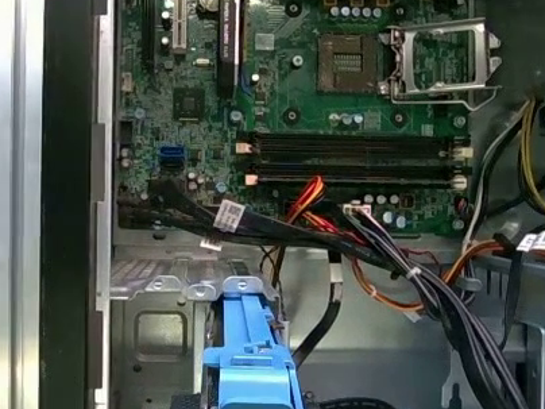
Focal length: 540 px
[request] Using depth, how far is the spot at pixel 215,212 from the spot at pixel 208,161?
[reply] The real-world distance between the spot at pixel 215,212 and the spot at pixel 208,161 is approximately 0.072 meters.
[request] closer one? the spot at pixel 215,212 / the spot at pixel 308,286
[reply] Checking the spot at pixel 215,212 against the spot at pixel 308,286, the one with less depth is the spot at pixel 215,212.
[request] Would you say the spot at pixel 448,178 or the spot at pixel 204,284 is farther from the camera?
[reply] Of the spot at pixel 448,178 and the spot at pixel 204,284, the camera is farther from the spot at pixel 448,178.
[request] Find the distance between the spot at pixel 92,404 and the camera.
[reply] The depth at the spot at pixel 92,404 is 0.210 meters.
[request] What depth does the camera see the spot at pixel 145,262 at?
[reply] The distance from the camera to the spot at pixel 145,262 is 0.346 meters.
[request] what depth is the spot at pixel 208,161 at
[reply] The estimated depth of the spot at pixel 208,161 from the camera is 0.366 meters.
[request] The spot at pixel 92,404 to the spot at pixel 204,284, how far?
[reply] distance from the spot at pixel 92,404 to the spot at pixel 204,284 is roughly 0.067 meters
